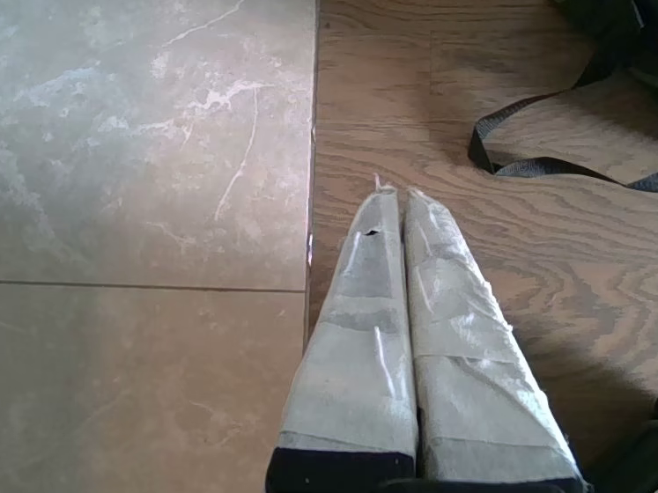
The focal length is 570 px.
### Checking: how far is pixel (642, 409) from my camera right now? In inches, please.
23.6in

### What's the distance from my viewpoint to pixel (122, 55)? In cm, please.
66.0cm

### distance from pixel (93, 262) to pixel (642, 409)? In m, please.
0.618m

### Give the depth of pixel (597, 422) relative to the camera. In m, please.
0.603m

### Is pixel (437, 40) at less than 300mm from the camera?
No

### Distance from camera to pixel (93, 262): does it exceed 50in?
No

